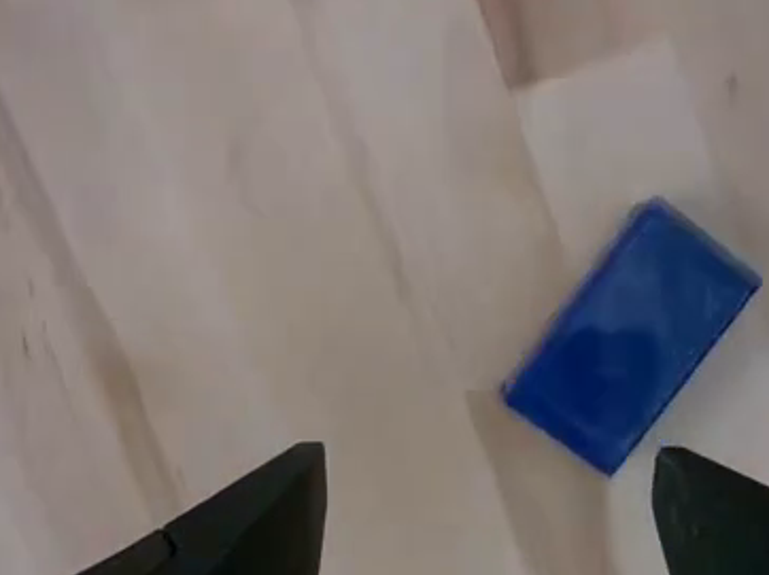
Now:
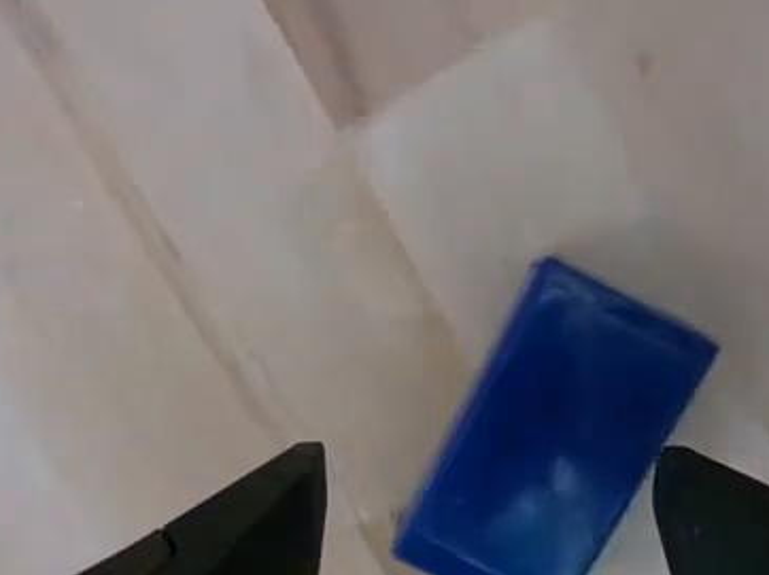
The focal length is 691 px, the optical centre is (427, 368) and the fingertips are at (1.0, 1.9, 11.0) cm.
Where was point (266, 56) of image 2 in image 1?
[463, 33]
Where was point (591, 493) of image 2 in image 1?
[650, 384]
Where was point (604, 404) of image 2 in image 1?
[670, 318]
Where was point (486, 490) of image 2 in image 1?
[570, 375]
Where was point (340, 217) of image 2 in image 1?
[496, 155]
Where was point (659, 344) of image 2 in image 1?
[717, 279]
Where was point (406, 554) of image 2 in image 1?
[512, 405]
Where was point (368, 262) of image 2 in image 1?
[512, 190]
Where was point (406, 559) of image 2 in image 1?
[512, 409]
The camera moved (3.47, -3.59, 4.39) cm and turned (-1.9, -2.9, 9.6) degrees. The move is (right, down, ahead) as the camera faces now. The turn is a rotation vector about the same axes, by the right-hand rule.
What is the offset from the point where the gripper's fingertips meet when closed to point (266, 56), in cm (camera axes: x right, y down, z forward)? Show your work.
Same point in image 1: (463, 33)
Lens distortion: small
With the camera's turn undone = (463, 33) rotated by (1.9, 2.9, -9.6) degrees = (439, -1)
Parallax in x = 439 − 266 = 173 px
Pixels from centre = 439 − 427 = 12 px
Depth = (focal length × move right − pixels from centre × move ahead) ÷ parallax = (691 × 3.47 − 12 × 4.39) ÷ 173 = (2397.77 − 52.68) ÷ 173 = 2345.09 ÷ 173 = 13.6 cm
Right of the camera = (x − centre x) × depth ÷ focal length = (266 − 427) × 13.6 ÷ 691 = -3.2 cm
Down from the camera = (y − centre y) × depth ÷ focal length = (56 − 368) × 13.6 ÷ 691 = -6.1 cm
Offset = (right, down, depth) − fingertips = (-3.2, -6.1, 13.6) − (1.0, 1.9, 11.0) = (-4.2, -8.0, 2.6) cm
If I closed now, would that point be between the fingertips? no
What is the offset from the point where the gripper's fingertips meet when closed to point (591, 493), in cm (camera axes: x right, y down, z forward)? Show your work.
Same point in image 1: (650, 384)
Lens distortion: small
With the camera's turn undone = (650, 384) rotated by (1.9, 2.9, -9.6) degrees = (687, 320)
Parallax in y = 320 − 493 = -173 px
Pixels from centre = 320 − 368 = -48 px
Depth = (focal length × move down − pixels from centre × move ahead) ÷ parallax = (691 × (-3.59) − (-48) × 4.39) ÷ (-173) = (-2480.69 − (-210.72)) ÷ (-173) = -2269.97 ÷ (-173) = 13.1 cm
Right of the camera = (x − centre x) × depth ÷ focal length = (591 − 427) × 13.1 ÷ 691 = 3.1 cm
Down from the camera = (y − centre y) × depth ÷ focal length = (493 − 368) × 13.1 ÷ 691 = 2.4 cm
Offset = (right, down, depth) − fingertips = (3.1, 2.4, 13.1) − (1.0, 1.9, 11.0) = (2.1, 0.5, 2.1) cm
If I closed now, would that point be between the fingertips? no
